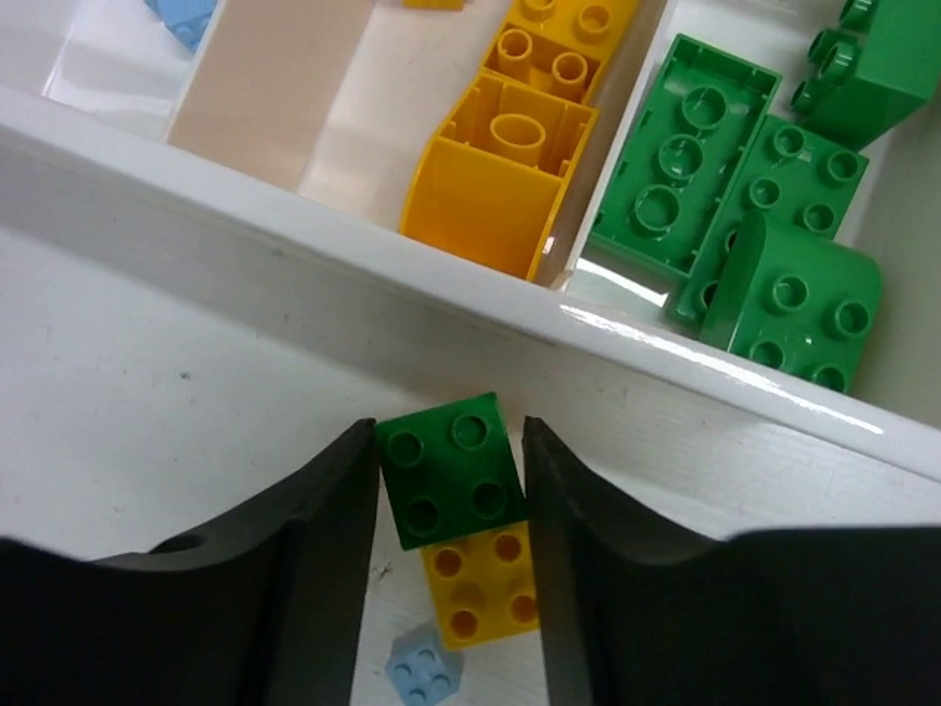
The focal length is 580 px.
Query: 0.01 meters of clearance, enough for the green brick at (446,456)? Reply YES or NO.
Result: NO
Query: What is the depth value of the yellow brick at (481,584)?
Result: 0.144 meters
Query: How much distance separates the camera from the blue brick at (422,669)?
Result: 0.166 meters
